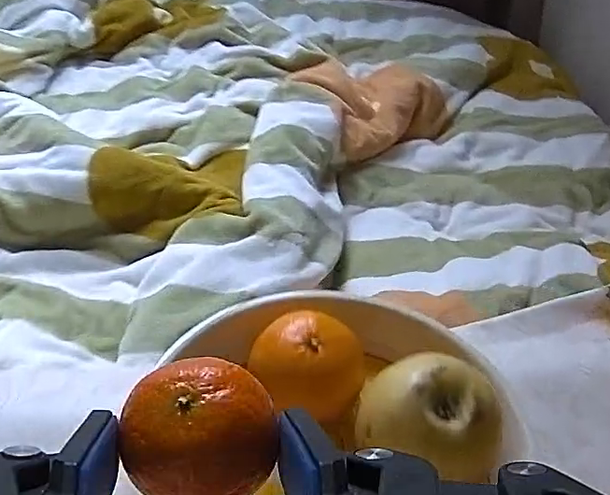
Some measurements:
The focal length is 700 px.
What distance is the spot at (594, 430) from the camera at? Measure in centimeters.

37.6

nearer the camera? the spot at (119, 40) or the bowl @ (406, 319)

bowl @ (406, 319)

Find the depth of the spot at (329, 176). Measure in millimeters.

816

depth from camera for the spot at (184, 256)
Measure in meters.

0.628

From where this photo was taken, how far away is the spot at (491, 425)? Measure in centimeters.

30.1

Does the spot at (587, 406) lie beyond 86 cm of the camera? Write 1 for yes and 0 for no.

0

